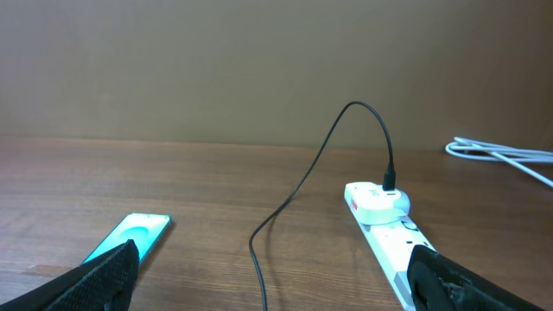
- the phone forward offset from the fingertips along the approach axis: 0.224 m
